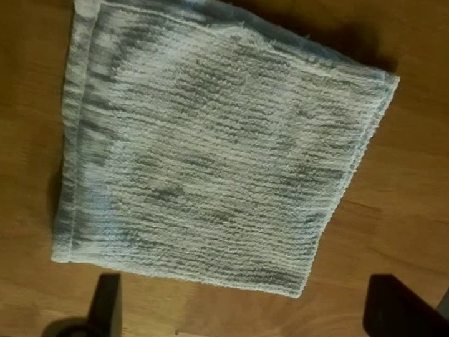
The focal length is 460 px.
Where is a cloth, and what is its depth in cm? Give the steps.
Location: (222, 113)
Opposite edges: (63, 120), (357, 164)
Span in the image = sqrt((357 - 63)^2 + (164 - 120)^2) = 297 px
Actual span: about 21.8 cm
Depth = focal length * actual span / span in the image = 460 * 21.8 / 297 = 33.8 cm
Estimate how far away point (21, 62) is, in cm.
30.3
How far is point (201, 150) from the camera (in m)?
0.329
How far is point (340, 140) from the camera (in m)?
0.329
